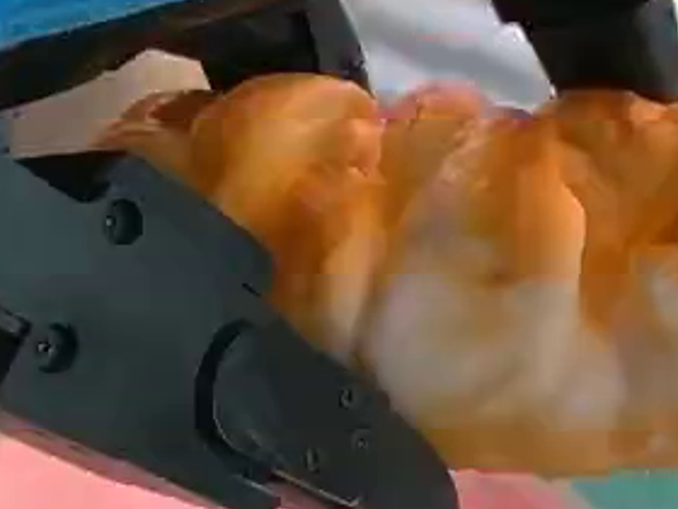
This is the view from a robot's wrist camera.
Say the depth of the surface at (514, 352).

12.1 centimeters

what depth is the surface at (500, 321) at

12.3 centimeters

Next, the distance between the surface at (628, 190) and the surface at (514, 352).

2.7 centimeters

